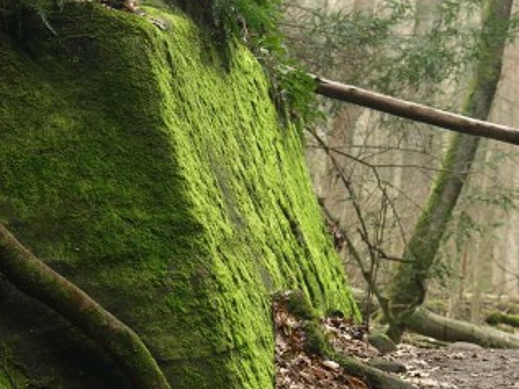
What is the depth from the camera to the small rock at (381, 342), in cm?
969.5
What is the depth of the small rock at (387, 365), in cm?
806.2
